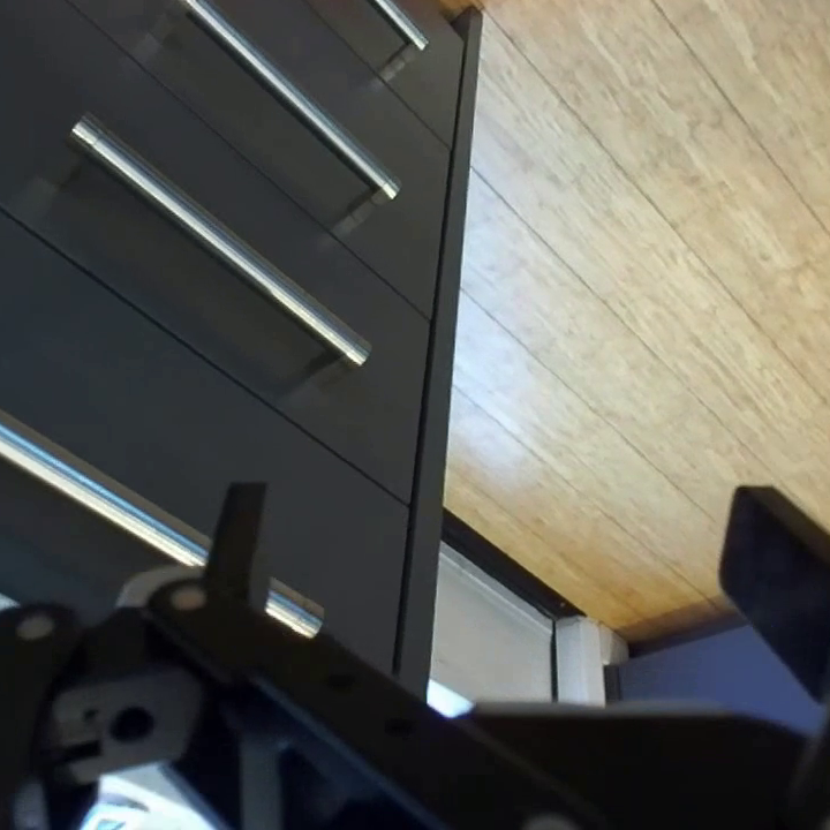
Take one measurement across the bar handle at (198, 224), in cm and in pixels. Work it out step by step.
Physical size ≈ 17.3 cm
Edges: (76, 124), (365, 360)
Size in the image = sqrt((365 - 76)^2 + (360 - 124)^2) = 373 px
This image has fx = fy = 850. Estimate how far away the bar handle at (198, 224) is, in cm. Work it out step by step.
Depth = focal length * physical size / size in the image = 850 * 17.3 / 373 = 39.4 cm
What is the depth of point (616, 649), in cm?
169.0
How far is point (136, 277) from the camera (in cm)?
38.2
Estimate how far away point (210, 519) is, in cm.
35.4
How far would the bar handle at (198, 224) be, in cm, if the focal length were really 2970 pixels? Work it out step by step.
Depth = focal length * physical size / size in the image = 2970 * 17.3 / 373 = 137.8 cm
